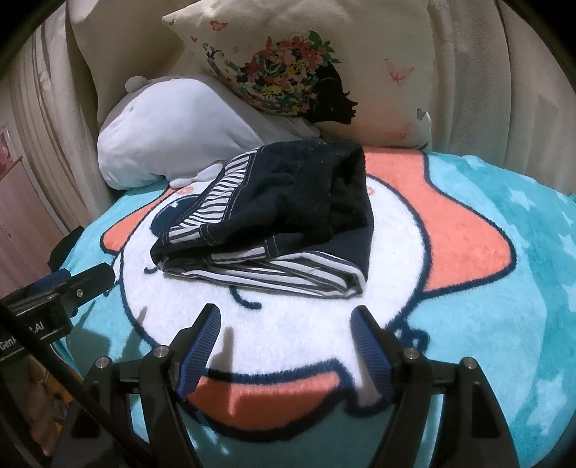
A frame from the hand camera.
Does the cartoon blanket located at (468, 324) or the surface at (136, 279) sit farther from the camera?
surface at (136, 279)
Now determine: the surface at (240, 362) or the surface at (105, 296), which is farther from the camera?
surface at (105, 296)
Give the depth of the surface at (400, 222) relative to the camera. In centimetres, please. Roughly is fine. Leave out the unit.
18
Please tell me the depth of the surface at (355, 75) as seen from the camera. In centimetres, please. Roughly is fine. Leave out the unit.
20
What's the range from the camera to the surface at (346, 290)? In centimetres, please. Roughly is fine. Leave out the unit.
13
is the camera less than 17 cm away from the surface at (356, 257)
Yes
